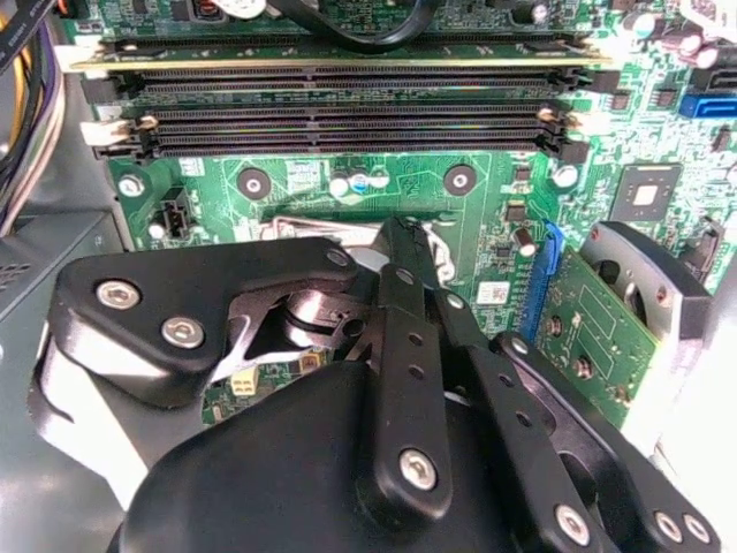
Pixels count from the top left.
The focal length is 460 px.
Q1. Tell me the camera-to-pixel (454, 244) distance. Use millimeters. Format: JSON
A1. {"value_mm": 183}

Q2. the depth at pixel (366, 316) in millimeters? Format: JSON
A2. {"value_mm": 114}

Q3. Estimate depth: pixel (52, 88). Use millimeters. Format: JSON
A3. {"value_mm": 138}

